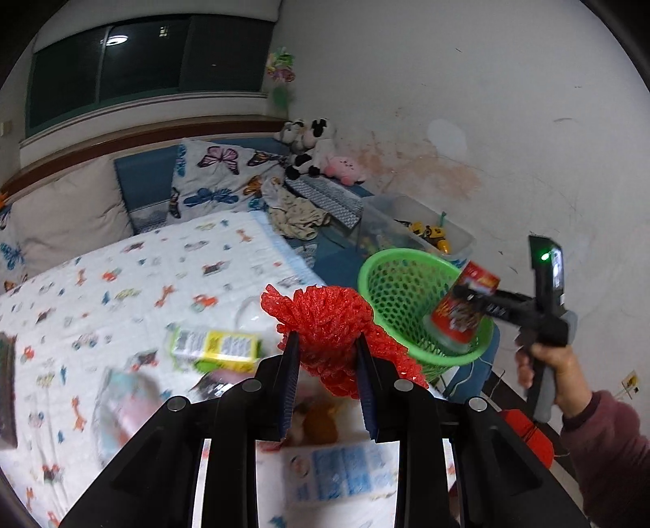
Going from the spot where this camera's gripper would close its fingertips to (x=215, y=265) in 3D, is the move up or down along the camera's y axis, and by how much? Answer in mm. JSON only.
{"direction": "up", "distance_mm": 55}

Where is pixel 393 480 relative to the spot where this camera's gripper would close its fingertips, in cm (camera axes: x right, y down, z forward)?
(6.6, 16.1, 4.4)

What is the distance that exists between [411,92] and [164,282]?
46.57 inches

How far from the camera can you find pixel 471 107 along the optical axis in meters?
0.695

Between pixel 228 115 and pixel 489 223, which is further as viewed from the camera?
pixel 228 115

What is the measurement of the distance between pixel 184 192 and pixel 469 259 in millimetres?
1295

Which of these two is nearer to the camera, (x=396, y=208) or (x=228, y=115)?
(x=396, y=208)

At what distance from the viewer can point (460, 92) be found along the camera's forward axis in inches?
27.42

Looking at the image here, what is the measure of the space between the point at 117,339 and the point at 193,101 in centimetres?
181.3

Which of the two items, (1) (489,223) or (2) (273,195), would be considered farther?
(2) (273,195)

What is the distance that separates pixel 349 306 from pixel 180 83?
207.9 centimetres

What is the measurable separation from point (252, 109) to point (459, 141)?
160.4 cm

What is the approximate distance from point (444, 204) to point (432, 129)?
0.341 meters

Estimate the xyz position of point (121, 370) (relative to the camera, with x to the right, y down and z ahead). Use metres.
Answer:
(-0.266, 0.123, 0.230)

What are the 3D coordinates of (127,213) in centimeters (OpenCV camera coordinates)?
(-89.2, -28.7, 84.8)

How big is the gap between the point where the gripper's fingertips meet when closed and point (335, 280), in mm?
793

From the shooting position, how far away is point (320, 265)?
970 mm

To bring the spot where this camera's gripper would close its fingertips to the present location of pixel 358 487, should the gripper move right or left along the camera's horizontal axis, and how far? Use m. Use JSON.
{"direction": "right", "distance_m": 0.032}

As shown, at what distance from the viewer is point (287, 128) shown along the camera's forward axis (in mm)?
1246

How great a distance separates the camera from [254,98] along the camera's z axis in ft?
5.177

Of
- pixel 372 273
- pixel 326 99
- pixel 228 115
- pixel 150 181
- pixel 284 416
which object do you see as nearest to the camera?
pixel 284 416

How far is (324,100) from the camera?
1235mm

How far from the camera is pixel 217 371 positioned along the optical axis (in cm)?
22.8

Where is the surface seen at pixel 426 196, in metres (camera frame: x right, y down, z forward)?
(0.458, -0.357, 1.013)

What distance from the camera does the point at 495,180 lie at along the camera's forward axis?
29.50 inches

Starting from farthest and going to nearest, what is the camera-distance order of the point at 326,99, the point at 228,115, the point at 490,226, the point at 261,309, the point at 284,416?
1. the point at 228,115
2. the point at 326,99
3. the point at 490,226
4. the point at 261,309
5. the point at 284,416

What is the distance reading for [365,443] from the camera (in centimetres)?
20.6
